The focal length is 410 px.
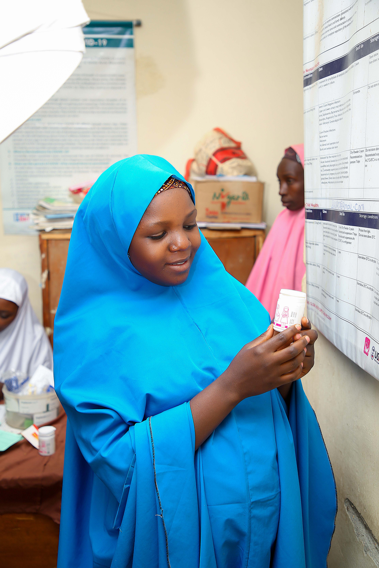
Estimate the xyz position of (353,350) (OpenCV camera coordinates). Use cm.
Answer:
(42, 17, 105)

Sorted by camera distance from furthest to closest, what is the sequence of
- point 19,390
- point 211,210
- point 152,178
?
point 211,210 > point 19,390 > point 152,178

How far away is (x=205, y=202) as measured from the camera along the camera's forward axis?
2.91 m

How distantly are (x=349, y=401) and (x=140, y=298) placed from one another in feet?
2.28

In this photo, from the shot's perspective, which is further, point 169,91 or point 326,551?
point 169,91

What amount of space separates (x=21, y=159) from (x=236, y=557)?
3111 mm

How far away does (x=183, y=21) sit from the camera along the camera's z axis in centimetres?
311

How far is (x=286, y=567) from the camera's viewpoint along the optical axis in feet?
3.17

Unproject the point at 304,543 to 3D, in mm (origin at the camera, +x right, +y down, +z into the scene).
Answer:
(307, 691, 1100)

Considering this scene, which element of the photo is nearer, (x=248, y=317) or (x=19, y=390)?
(x=248, y=317)

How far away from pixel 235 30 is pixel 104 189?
9.09 feet

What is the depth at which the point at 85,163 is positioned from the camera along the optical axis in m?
3.25

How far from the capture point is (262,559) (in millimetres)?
953

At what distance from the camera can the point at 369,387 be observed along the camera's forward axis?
108 centimetres

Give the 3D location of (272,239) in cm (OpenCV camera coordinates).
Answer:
(55, -30, 273)

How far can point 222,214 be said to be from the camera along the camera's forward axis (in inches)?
116

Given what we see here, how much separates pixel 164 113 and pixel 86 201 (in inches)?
93.8

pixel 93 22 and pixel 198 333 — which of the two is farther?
pixel 93 22

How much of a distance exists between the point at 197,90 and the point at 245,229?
118cm

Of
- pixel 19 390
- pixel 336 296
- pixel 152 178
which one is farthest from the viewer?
pixel 19 390

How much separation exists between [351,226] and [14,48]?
2.97 feet

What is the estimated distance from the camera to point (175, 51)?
10.3 feet

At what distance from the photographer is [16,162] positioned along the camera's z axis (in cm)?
322
